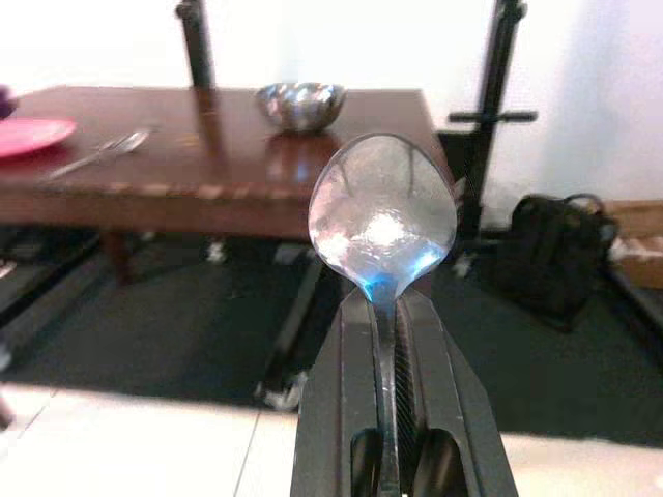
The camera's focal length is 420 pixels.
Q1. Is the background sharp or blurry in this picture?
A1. Blurry

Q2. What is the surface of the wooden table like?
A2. It is dark brown and glossy, with visible reflections.

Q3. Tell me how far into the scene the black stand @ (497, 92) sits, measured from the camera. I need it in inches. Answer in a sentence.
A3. Judging by eye, the black stand @ (497, 92) is 43.1 inches from the camera.

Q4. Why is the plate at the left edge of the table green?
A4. It's pink, not green.

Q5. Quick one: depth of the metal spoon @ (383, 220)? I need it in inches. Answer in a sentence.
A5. The camera is separated from the metal spoon @ (383, 220) by 4.6 inches.

